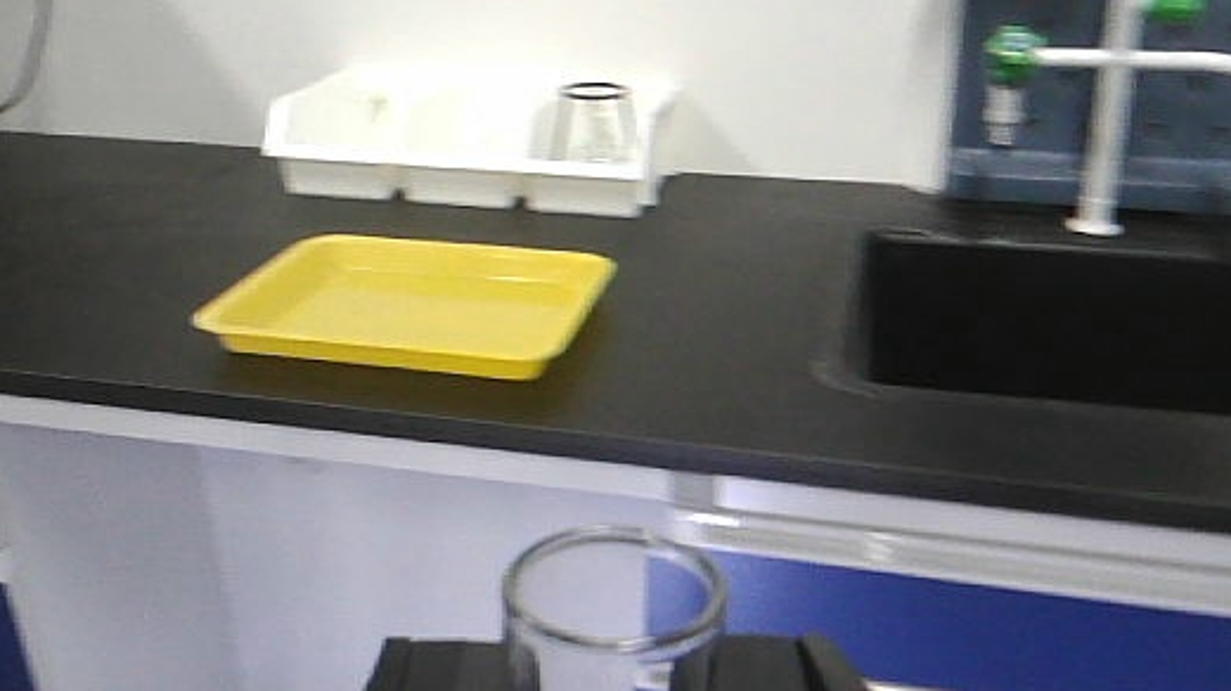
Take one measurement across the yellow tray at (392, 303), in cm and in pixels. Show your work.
True size ≈ 33.7 cm
Opposite edges: (228, 291), (584, 318)
Size in the image = sqrt((584 - 228)^2 + (318 - 291)^2) = 357 px
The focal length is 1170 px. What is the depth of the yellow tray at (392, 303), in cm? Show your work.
Distance = focal length * true size / size in the image = 1170 * 33.7 / 357 = 110.4 cm
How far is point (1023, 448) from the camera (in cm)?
87.6
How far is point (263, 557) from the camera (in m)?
1.52
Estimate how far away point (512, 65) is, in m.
1.56
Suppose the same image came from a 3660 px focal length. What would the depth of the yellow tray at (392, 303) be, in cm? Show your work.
Distance = focal length * true size / size in the image = 3660 * 33.7 / 357 = 345.5 cm
